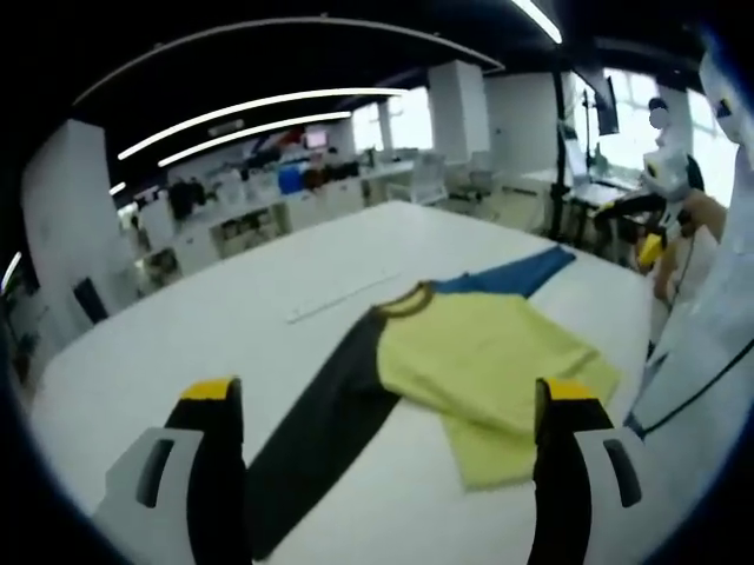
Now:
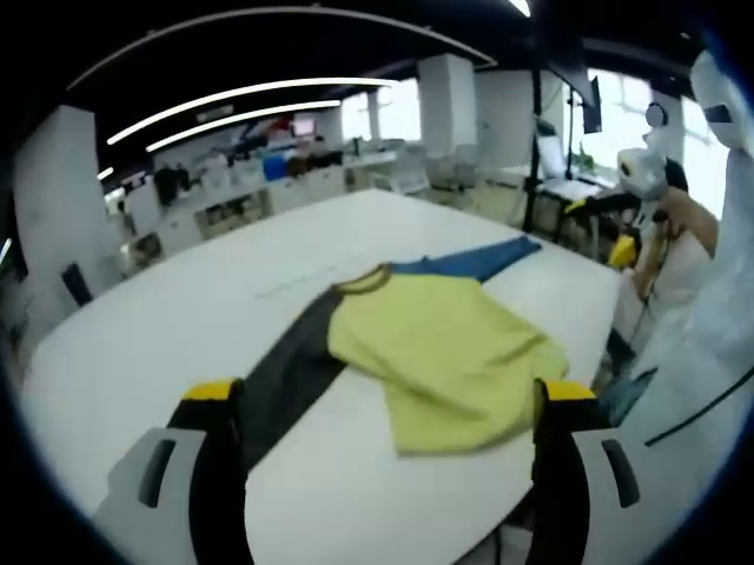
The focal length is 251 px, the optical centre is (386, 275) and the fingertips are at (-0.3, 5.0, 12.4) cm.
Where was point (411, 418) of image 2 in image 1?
[477, 452]
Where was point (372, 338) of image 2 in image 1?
[424, 365]
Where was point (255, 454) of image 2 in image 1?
[309, 497]
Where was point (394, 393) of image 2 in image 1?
[456, 427]
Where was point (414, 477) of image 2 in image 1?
[483, 511]
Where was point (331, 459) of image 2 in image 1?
[395, 500]
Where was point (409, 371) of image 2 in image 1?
[469, 401]
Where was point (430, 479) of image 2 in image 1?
[500, 511]
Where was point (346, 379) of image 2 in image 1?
[402, 413]
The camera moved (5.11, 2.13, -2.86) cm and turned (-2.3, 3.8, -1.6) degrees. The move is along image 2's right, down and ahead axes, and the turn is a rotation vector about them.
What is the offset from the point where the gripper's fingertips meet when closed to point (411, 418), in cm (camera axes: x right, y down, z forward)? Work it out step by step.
Match in image 1: (477, 452)
Lens distortion: too large to triangulate
Depth ≈ 26.1 cm
Right of the camera ≈ 2.9 cm
Down from the camera ≈ 17.0 cm
From the fingertips = (right, down, depth) − fingertips = (2.9, 17.0, 26.1) − (-0.3, 5.0, 12.4) = (3.2, 12.0, 13.7) cm
Would the fingertips close on that exact spot? no
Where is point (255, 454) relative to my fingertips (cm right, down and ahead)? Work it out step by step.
Match in image 1: (309, 497)
Lens distortion: too large to triangulate
Depth ≈ 21.2 cm
Right of the camera ≈ -15.8 cm
Down from the camera ≈ 21.6 cm
From the fingertips = (right, down, depth) − fingertips = (-15.8, 21.6, 21.2) − (-0.3, 5.0, 12.4) = (-15.5, 16.6, 8.8) cm
Would the fingertips close on that exact spot? no
